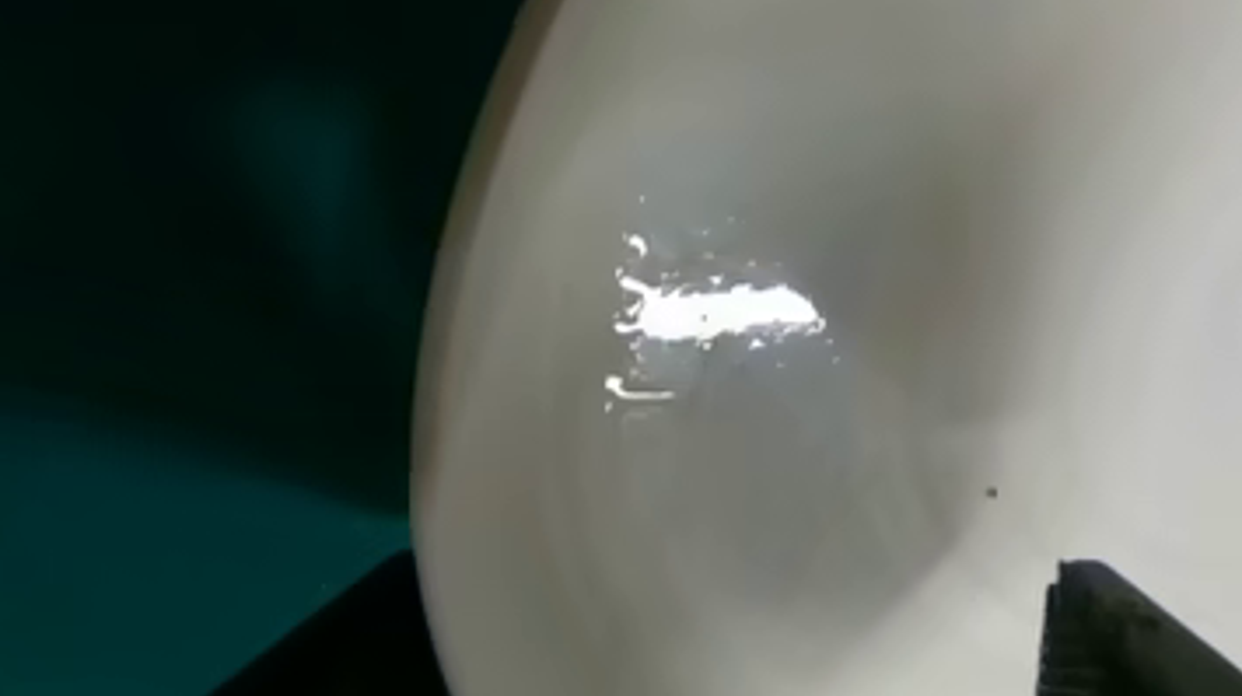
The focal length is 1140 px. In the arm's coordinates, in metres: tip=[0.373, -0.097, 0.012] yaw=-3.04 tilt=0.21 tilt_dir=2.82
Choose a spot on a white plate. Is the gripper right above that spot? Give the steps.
White plate: pixel (1177, 124)
Spot straight below the gripper: (710, 483)
Error right in the image ~ 0.041 m
Error up in the image ~ 0.034 m
Image right, in the arm's axes = (cos(yaw), sin(yaw)) = (cos(-3.04), sin(-3.04)) = (-0.995, -0.101)
Image up, in the arm's axes = (-sin(yaw), cos(yaw)) = (0.101, -0.995)
Move = error right * image right + error up * image up = 0.041 * (-0.995, -0.101) + 0.034 * (0.101, -0.995) = (-0.037, -0.038) m
Target = tip + move = (0.373, -0.097) + (-0.037, -0.038) = (0.336, -0.135) m
Length of the move = sqrt((-0.037)**2 + (-0.038)**2) = 0.053 m
Lined up (within 0.02 m)? 0.053 >= 0.02, so no
